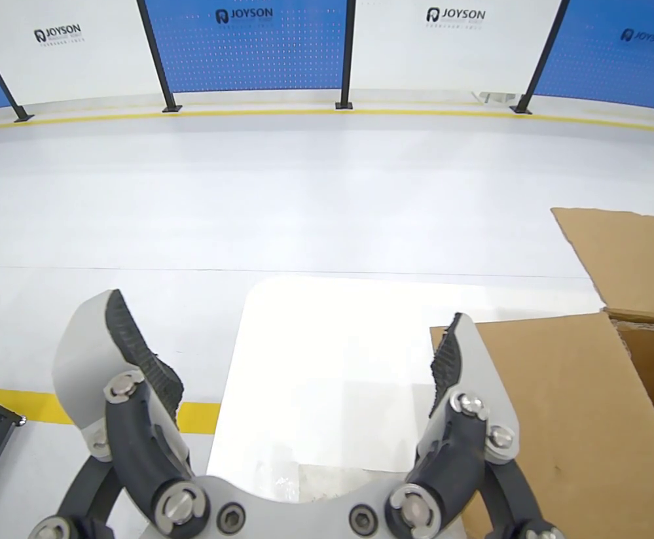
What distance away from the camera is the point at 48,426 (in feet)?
2.93

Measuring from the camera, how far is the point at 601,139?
256.1 cm

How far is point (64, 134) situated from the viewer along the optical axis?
221.2cm

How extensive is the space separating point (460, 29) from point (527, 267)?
1890mm

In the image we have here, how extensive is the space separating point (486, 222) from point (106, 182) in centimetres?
216.1

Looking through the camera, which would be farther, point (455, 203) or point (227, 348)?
point (455, 203)

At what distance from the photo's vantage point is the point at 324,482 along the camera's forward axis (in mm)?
284

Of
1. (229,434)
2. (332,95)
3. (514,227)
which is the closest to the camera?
(229,434)

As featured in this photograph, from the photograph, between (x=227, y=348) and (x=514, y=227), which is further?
(x=514, y=227)

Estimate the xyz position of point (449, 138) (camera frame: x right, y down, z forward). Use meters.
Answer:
(0.859, -0.922, 2.377)

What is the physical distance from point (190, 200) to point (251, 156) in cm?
56.4

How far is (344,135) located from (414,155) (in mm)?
509

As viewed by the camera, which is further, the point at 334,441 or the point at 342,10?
the point at 342,10

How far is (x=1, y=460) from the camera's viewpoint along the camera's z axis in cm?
80.0

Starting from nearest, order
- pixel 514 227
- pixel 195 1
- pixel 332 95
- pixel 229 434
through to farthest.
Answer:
pixel 229 434, pixel 514 227, pixel 195 1, pixel 332 95

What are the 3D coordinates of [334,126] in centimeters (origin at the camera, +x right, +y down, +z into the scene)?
(4.9, -104.7, 241.0)

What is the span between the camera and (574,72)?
2.60 m

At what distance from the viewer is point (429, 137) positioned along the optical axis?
236.5cm

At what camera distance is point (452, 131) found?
245.1 centimetres

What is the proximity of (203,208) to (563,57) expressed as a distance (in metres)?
2.88

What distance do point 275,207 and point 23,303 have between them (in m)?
1.25

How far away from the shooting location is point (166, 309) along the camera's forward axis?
1.19 meters

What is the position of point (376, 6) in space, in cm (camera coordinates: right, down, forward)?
(33.6, -177.5, 224.0)
